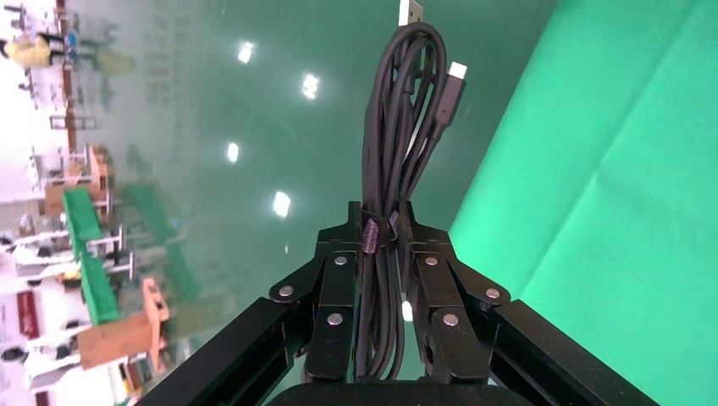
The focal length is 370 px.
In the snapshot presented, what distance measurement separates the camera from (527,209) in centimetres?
42.6

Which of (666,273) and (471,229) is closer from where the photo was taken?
(666,273)

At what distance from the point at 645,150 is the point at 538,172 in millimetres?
98

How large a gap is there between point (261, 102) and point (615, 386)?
2.711 feet

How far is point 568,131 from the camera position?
38.2 cm

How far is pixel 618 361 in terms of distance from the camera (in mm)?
383

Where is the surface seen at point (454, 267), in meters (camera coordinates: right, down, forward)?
(0.031, 0.020, 0.121)

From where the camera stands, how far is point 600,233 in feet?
1.235

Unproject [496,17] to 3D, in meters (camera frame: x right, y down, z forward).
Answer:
(0.154, -0.215, 0.413)

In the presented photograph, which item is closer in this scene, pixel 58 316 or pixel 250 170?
pixel 250 170

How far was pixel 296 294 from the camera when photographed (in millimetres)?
108

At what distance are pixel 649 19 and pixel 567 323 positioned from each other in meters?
0.313

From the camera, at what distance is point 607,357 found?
0.389 metres

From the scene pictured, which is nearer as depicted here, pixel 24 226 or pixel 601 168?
pixel 601 168

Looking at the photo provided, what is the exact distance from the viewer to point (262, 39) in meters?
0.765

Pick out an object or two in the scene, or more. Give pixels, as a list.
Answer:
- bundled data cable (399, 128)

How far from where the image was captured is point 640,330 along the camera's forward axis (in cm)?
36.4

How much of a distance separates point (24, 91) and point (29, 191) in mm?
1022
